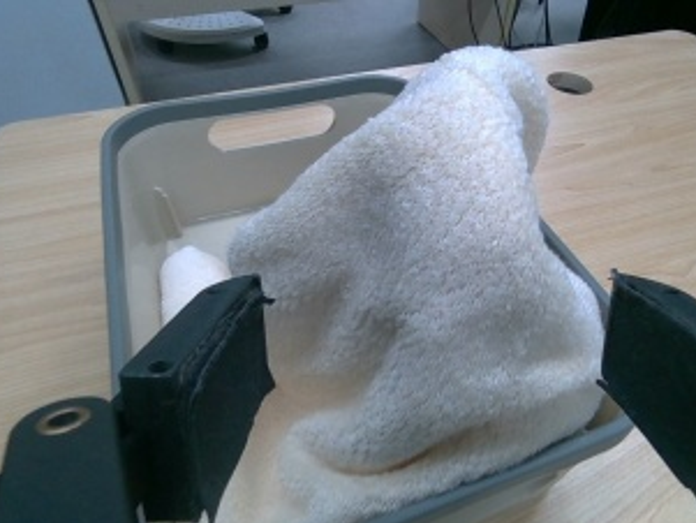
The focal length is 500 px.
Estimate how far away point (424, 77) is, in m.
0.15
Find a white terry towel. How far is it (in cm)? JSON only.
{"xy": [433, 322], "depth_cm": 13.1}
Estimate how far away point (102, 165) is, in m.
0.25
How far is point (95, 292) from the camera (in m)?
0.31
